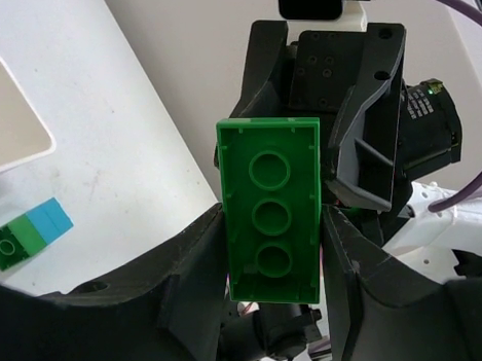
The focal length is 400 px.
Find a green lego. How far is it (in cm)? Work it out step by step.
Pixel: (268, 156)
Opposite edges: (268, 118), (271, 301)
Size in the image = sqrt((271 - 268)^2 + (301 - 118)^2) = 183 px
Physical size: about 6.6 cm
Distance from the camera = focal length * physical size / size in the image = 400 * 6.6 / 183 = 14.4 cm
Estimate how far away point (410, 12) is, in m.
0.749
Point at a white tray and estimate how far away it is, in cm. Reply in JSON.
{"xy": [8, 136], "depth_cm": 34.2}
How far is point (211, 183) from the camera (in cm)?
80.1
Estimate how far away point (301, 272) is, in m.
0.144
